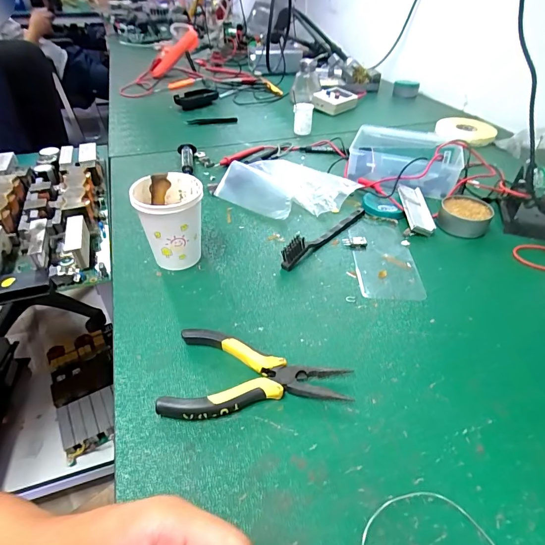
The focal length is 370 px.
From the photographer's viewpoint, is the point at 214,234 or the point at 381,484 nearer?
the point at 381,484

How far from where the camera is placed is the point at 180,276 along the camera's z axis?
0.415 m

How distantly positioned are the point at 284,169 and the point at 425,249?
0.266m

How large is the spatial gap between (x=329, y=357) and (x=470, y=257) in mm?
246

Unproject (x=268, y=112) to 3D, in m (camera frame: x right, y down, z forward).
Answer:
(-0.010, -0.376, 0.858)

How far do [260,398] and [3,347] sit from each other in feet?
2.794

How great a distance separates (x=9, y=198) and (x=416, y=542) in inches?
22.13

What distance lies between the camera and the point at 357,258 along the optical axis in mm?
442

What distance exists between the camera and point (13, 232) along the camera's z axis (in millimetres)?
444

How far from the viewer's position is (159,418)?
286 millimetres

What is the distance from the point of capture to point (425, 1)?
92.9 centimetres

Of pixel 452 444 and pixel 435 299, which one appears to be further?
pixel 435 299

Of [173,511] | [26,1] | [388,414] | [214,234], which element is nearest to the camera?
[173,511]

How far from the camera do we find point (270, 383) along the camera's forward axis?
0.293 metres

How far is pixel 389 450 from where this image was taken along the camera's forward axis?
10.70 inches

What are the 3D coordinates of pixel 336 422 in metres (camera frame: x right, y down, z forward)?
(0.050, 0.118, 0.286)

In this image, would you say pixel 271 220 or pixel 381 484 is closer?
pixel 381 484

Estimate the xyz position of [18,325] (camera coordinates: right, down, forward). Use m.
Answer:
(-0.935, 0.196, 1.346)

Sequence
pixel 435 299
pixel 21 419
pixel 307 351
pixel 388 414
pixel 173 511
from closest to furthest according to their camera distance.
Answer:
pixel 173 511
pixel 388 414
pixel 307 351
pixel 435 299
pixel 21 419

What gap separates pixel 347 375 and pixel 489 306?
18.7cm

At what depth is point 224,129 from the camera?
29.89 inches

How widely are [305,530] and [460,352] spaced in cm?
21.0

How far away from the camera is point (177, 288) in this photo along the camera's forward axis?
40.1 centimetres
